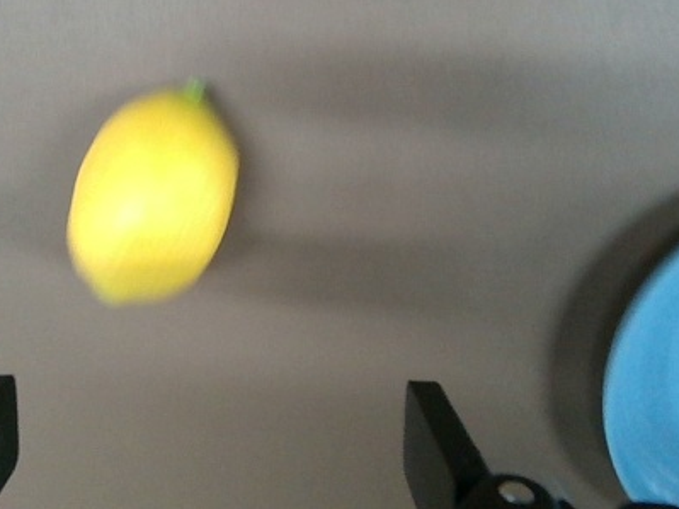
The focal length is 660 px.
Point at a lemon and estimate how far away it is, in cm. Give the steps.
Pixel: (154, 196)
Endpoints: (78, 169), (229, 216)
Size in pixels = √((229 - 78)² + (216 - 169)²) = 158 px
Actual size ≈ 6.1 cm
Distance from the camera = focal length · actual size / size in pixels = 660 · 6.1 / 158 = 25.5 cm
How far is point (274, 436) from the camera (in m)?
0.336
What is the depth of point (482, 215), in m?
0.309
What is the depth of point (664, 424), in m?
0.323
